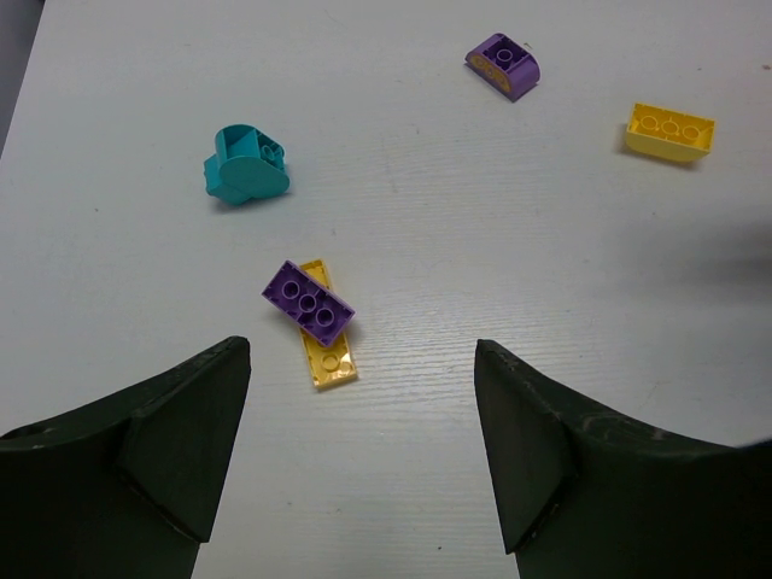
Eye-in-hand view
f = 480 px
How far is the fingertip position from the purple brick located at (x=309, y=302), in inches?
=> My estimate: 7.8 inches.
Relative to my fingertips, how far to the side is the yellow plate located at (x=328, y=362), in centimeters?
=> That's 3.0 centimeters left.
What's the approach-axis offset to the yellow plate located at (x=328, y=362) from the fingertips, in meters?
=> Close to 0.098 meters.
